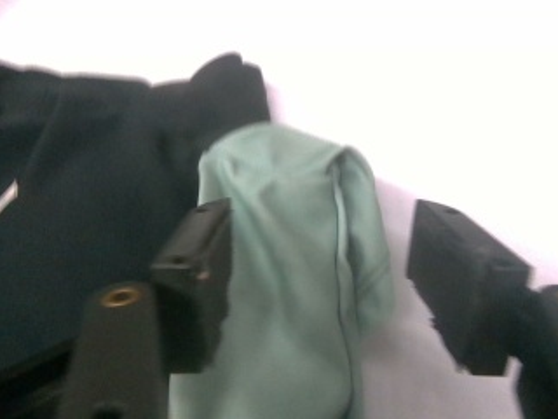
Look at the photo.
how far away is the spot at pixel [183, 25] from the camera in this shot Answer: 23.9 centimeters.
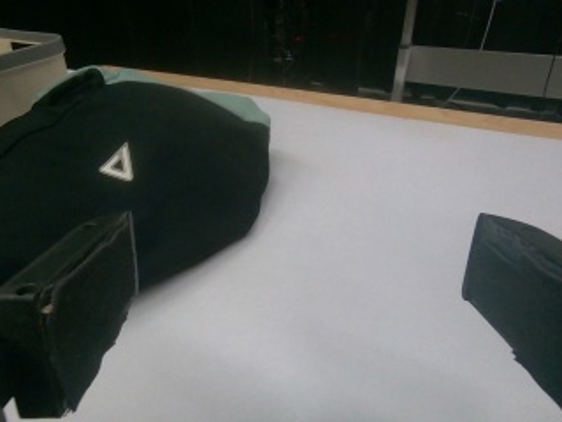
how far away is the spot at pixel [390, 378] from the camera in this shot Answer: 18.8 centimeters.
